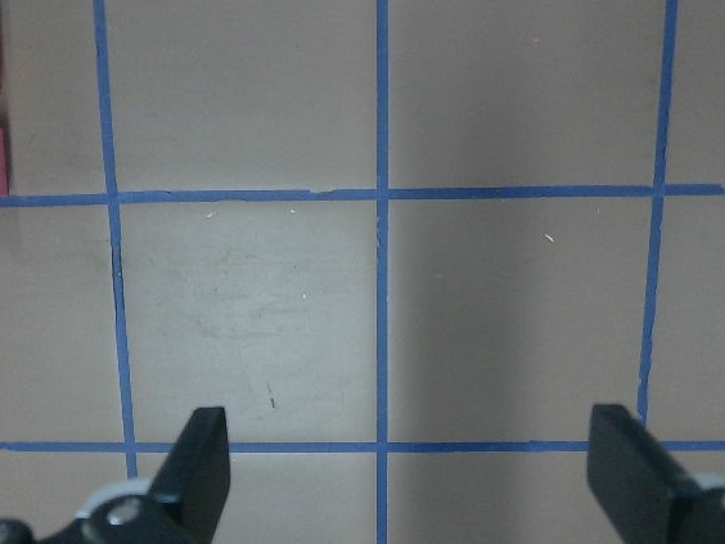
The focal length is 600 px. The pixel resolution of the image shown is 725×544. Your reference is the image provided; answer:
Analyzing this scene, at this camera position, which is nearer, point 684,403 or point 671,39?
point 671,39

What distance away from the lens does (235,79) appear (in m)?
0.51

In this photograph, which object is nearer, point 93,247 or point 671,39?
point 671,39

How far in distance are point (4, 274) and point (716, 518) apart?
0.59 metres

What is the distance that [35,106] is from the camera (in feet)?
1.71

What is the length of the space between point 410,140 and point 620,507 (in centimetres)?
42.6

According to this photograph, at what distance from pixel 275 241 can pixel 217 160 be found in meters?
0.09

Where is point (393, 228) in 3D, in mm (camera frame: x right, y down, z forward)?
(28, -39, 532)

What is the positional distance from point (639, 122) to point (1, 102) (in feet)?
1.81

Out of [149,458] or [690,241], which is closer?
[690,241]

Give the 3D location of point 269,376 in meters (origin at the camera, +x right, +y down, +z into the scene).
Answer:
(-0.086, 0.097, 0.558)

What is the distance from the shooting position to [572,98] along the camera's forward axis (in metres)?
0.51

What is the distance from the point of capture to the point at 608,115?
51.0 cm

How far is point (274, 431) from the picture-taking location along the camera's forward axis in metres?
0.57

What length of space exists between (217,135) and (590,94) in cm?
32.1

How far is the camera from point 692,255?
1.733 ft

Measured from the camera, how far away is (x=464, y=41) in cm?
50.4

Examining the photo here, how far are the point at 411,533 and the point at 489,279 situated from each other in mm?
257

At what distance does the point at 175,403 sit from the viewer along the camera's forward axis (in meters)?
0.56

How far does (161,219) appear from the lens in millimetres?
536

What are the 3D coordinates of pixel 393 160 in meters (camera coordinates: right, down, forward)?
(0.027, -0.097, 0.522)
